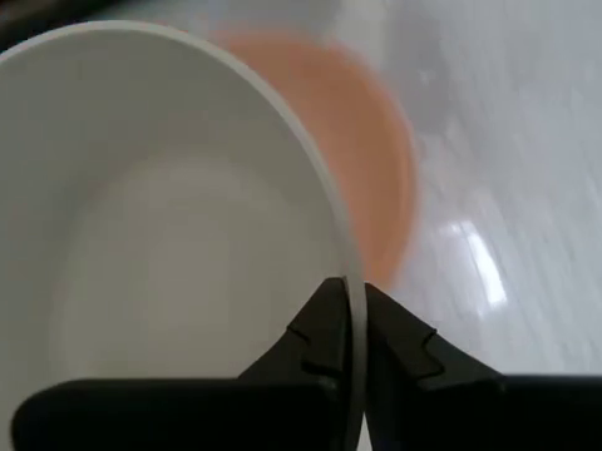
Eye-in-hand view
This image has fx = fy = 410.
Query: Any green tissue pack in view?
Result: no
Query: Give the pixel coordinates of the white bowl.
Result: x=122, y=238
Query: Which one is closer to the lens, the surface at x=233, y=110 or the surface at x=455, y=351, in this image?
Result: the surface at x=455, y=351
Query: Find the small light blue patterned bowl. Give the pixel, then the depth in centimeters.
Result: There isn't a small light blue patterned bowl in this view.
